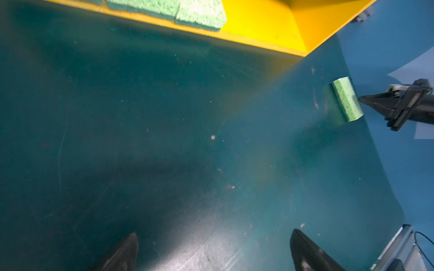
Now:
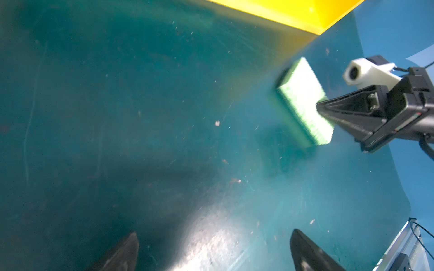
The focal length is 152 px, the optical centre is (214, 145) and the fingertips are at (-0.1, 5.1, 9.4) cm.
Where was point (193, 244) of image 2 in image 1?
[192, 242]
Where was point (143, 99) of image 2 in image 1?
[150, 118]
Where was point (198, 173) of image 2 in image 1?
[196, 180]
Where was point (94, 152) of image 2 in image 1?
[111, 162]
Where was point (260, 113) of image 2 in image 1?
[251, 127]
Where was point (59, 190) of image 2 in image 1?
[84, 193]
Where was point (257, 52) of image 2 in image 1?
[247, 75]
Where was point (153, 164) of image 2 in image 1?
[159, 172]
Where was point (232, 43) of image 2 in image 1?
[225, 69]
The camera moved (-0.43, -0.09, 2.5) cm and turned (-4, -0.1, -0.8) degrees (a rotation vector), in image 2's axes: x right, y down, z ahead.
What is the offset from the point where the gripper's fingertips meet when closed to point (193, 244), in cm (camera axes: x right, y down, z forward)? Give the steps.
Same point in image 1: (192, 242)
Lens distortion: small
Corrected for the turn = (192, 242) rotated by (4, 0.1, 0.8) degrees = (192, 227)
Shift in y = 227 - 244 = -17 px
Pixels from centre = 227 - 145 = 82 px
Depth = (focal length * move down - pixels from centre * move ahead) / shift = (152 * (-0.09) - 82 * 2.5) / (-17) = (-13.68 - 205) / (-17) = -218.68 / (-17) = 12.9 cm
Right of the camera ≈ -1.7 cm
Down from the camera ≈ 7.8 cm
Offset = (right, down, depth) - fingertips = (-1.7, 7.8, 12.9) - (-0.1, 5.1, 9.4) = (-1.6, 2.7, 3.5) cm
Between the fingers? no
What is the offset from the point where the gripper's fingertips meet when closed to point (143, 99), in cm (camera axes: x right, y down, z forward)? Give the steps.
Same point in image 1: (150, 118)
Lens distortion: small
Corrected for the turn = (150, 118) rotated by (4, 0.1, 0.8) degrees = (150, 106)
Shift in x = 150 - 143 = 7 px, too small to triangulate
Depth by eye ≈ 12.7 cm
Right of the camera ≈ -6.0 cm
Down from the camera ≈ -3.6 cm
Offset = (right, down, depth) - fingertips = (-6.0, -3.6, 12.7) - (-0.1, 5.1, 9.4) = (-5.9, -8.7, 3.3) cm
Between the fingers? no
